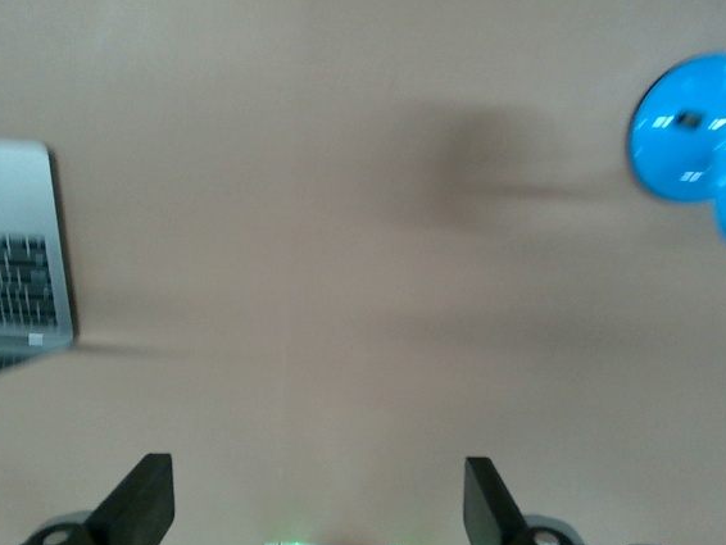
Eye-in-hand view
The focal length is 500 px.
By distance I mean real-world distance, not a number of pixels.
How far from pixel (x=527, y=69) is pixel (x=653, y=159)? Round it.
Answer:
0.15 m
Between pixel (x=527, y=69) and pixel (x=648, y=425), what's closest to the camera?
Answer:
pixel (x=527, y=69)
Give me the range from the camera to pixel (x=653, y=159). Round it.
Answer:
0.49 m
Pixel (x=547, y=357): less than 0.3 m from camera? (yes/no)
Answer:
no
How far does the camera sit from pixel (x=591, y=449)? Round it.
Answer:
0.62 m
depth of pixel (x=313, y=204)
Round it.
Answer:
0.51 m
